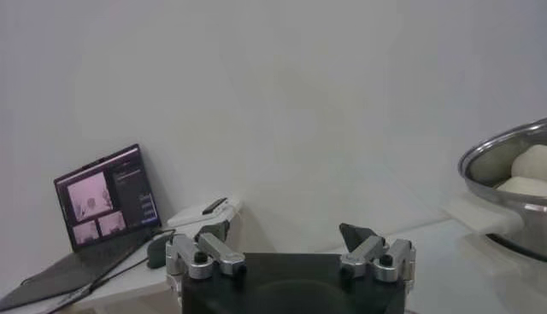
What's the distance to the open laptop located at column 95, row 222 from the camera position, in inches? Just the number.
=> 34
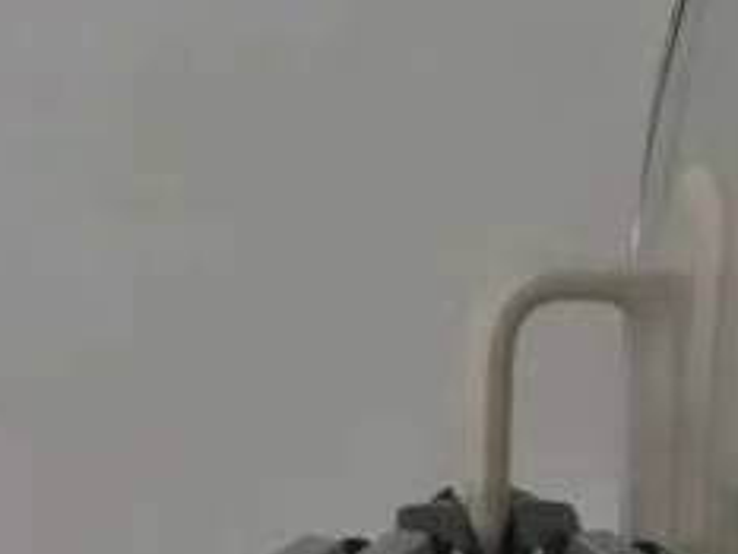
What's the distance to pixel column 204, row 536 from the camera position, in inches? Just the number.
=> 27
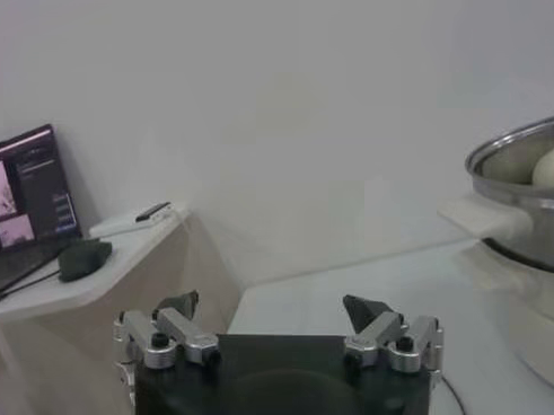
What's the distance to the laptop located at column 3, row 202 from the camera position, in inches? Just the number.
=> 32
